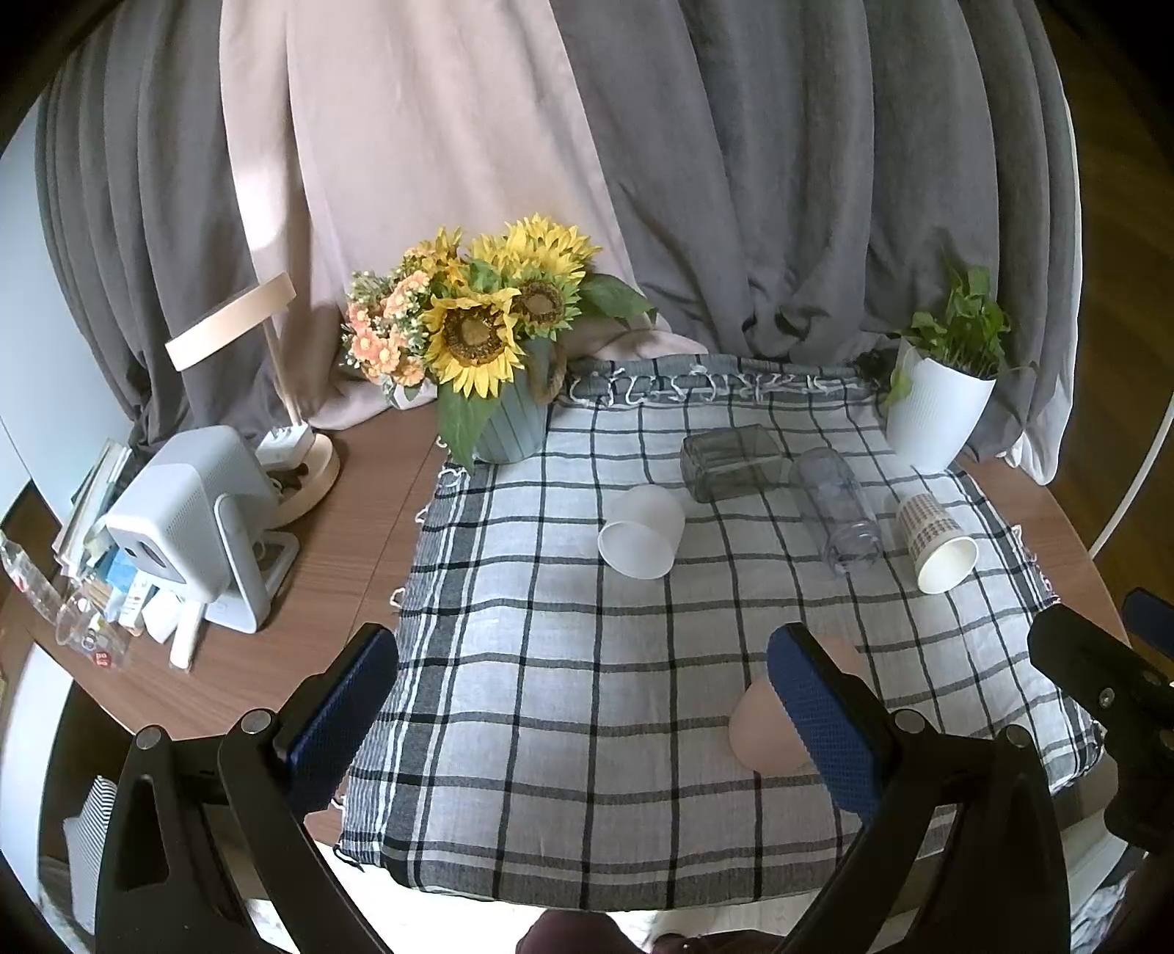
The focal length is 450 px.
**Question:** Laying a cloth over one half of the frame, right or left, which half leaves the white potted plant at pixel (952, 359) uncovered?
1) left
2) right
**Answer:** 1)

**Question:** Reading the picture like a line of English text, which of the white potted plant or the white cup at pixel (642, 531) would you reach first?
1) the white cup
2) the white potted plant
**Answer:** 1)

